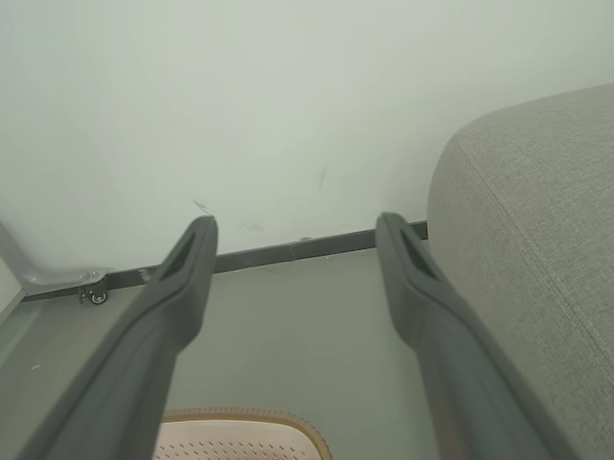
Query: Tell me which of the basket @ [242, 443] and pixel [71, 338] sits nearer to the lens.
Result: basket @ [242, 443]
Query: Pixel [555, 264] — depth? [cm] Leave out the unit.
Result: 29.1
Query: Say which is more distant from the camera: pixel [351, 101] or pixel [239, 257].
Result: pixel [239, 257]
Query: I want to know how far pixel [295, 318] is from the basket @ [242, 443]. [cm] Leave out the unit.
Result: 30.5
Query: Estimate the distance between the camera and pixel [295, 318]. [cm] Leave out the unit.
Result: 76.2
